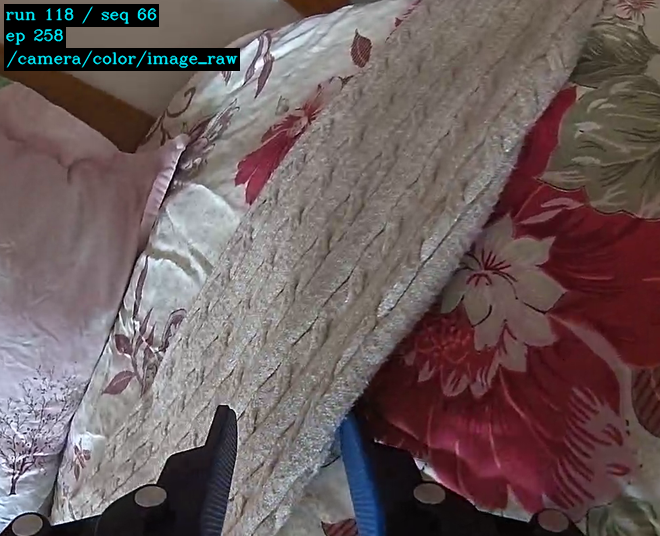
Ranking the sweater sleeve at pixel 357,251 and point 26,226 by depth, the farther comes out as point 26,226.
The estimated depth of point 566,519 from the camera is 6 centimetres.
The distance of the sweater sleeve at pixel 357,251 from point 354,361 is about 4 centimetres.
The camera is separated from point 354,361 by 11 centimetres.
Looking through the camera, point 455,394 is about 10 centimetres away.
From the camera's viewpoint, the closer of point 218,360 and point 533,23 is point 533,23.
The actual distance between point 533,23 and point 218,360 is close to 18 centimetres.
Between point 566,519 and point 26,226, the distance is 30 centimetres.
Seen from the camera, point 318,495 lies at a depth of 12 centimetres.
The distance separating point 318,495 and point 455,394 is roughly 5 centimetres.
